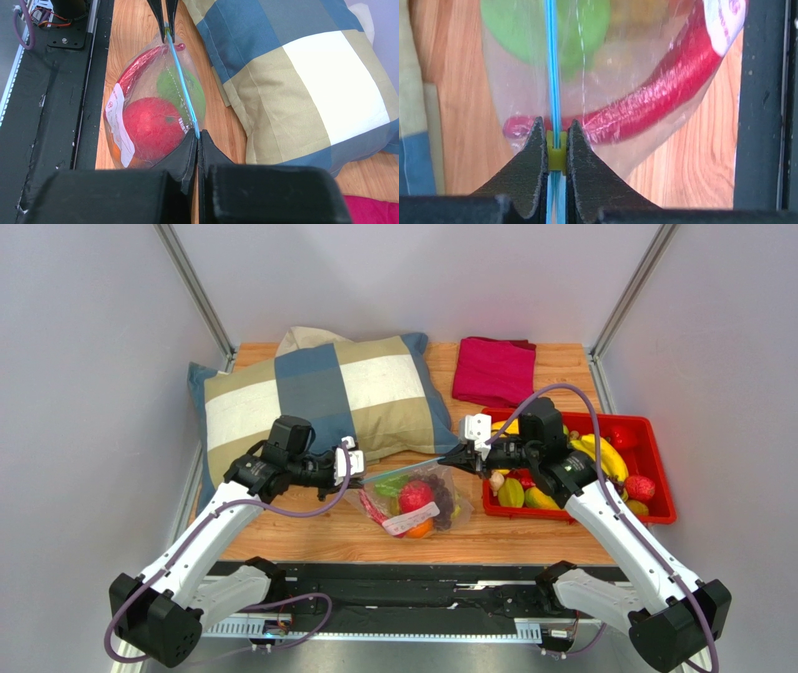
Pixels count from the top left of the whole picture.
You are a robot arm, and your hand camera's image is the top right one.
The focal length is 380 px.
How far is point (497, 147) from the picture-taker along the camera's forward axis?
324mm

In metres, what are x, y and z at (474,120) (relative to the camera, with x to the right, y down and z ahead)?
(-0.111, 0.008, 0.326)

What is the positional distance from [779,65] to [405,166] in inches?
12.31

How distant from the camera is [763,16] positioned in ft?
1.073

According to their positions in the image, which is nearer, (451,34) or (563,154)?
(563,154)

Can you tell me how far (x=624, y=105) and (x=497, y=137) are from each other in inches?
7.23

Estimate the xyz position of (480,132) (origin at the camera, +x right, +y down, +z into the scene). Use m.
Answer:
(-0.105, 0.018, 0.326)

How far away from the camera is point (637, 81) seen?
17.9 centimetres

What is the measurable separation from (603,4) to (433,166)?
0.695ft

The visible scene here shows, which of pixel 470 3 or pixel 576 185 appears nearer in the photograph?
pixel 576 185

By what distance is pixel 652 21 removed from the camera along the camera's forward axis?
0.192 m

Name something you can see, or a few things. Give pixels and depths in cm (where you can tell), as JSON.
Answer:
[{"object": "red chili", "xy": [660, 93], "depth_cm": 17.8}, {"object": "teal zipper", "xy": [549, 2]}]

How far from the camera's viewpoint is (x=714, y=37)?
18.9cm

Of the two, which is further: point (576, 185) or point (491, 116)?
point (491, 116)

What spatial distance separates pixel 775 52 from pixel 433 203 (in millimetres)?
340

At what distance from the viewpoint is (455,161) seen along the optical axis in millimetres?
326

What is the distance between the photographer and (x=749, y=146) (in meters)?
0.321

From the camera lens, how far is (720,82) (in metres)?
0.317
